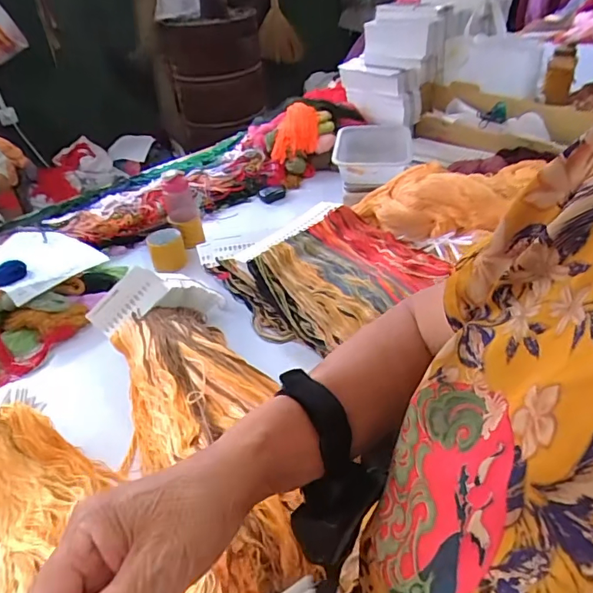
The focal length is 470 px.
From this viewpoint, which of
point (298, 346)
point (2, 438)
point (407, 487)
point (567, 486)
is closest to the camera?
point (567, 486)

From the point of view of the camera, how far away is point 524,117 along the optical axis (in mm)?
1346

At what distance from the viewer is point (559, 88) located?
1799 millimetres

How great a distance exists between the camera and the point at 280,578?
0.624 m

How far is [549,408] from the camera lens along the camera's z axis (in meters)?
0.196

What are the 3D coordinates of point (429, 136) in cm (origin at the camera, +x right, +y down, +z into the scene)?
(45.4, -54.8, 158.7)

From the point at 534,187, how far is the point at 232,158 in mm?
1446

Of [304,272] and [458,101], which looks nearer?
[304,272]

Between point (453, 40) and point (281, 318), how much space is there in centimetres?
128.9

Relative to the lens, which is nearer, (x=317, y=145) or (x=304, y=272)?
(x=304, y=272)

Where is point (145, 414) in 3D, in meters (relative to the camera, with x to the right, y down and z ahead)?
(-0.249, 0.193, 0.769)

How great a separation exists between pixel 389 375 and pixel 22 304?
2.801 ft

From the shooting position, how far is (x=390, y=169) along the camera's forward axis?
1.325 m

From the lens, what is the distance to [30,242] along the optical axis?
1.141 m

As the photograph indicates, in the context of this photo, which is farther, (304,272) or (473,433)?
(304,272)

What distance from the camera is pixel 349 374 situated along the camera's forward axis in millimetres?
358

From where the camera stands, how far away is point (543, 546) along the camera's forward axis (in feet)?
0.588

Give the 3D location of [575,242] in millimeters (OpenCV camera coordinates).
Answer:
(135, -26, 230)

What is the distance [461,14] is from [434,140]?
0.523 meters

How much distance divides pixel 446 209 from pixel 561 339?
0.902 m

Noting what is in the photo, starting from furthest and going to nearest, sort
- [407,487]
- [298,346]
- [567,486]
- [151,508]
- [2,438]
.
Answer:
[298,346] > [2,438] > [407,487] > [151,508] > [567,486]

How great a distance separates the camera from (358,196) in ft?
4.263

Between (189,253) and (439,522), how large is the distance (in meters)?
1.056
